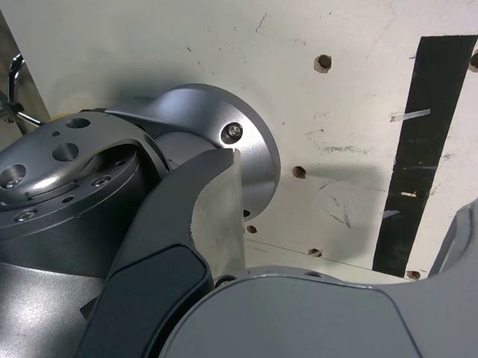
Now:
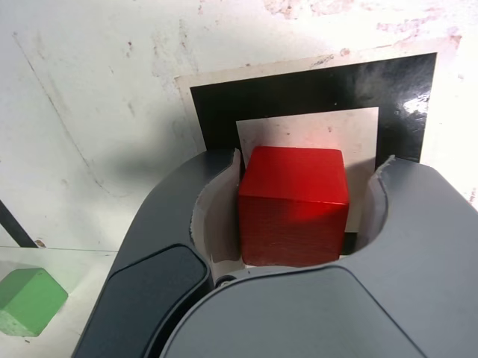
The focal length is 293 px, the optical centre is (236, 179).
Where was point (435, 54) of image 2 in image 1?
out of view
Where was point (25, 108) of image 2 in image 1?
out of view
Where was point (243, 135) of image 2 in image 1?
out of view
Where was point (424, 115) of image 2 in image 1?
out of view
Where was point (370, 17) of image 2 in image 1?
out of view
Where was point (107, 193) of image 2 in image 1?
out of view
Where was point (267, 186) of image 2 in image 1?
out of view
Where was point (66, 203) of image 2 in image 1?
out of view
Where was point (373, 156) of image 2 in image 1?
out of view
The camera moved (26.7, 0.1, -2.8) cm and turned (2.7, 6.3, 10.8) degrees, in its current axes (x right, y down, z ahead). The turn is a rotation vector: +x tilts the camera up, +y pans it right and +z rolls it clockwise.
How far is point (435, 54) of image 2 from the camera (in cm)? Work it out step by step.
Match in image 1: out of view, so can't triangulate
Depth ≈ 10.5 cm
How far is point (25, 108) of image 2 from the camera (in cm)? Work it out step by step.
Match in image 1: out of view, so can't triangulate
Depth ≈ 15.9 cm
